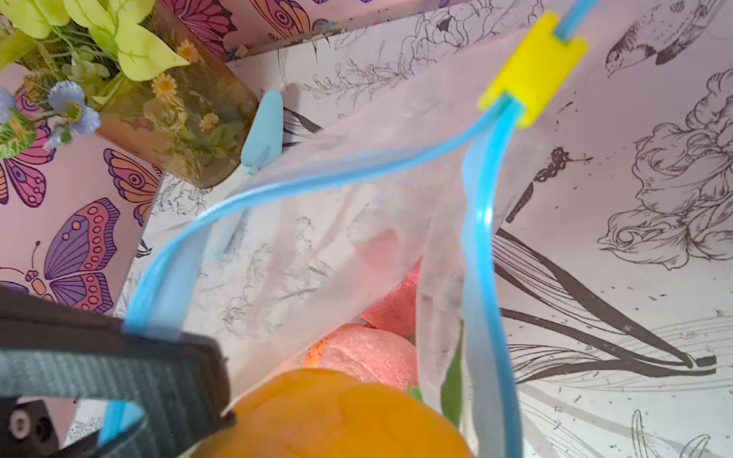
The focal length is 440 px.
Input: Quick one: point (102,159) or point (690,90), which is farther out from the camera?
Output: Point (102,159).
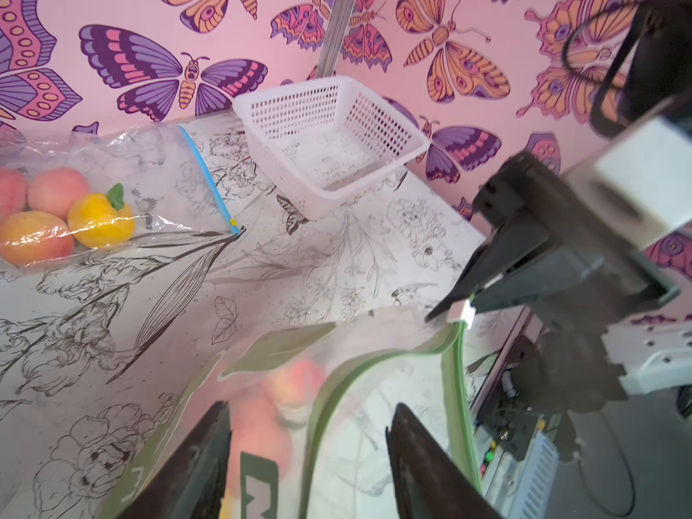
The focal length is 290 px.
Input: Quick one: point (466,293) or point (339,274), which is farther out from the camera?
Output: Point (339,274).
